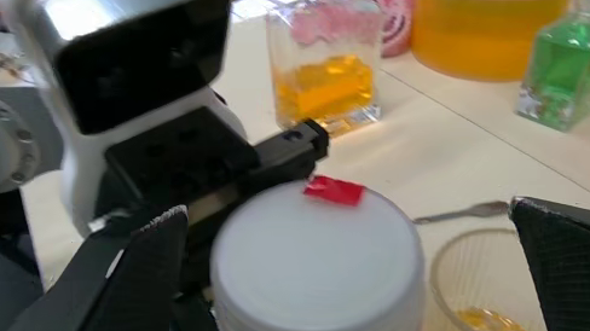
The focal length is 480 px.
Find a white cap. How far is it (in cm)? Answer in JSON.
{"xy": [317, 278], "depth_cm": 8.4}
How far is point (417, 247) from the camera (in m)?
0.09
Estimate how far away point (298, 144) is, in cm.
14.6
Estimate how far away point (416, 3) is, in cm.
55.3
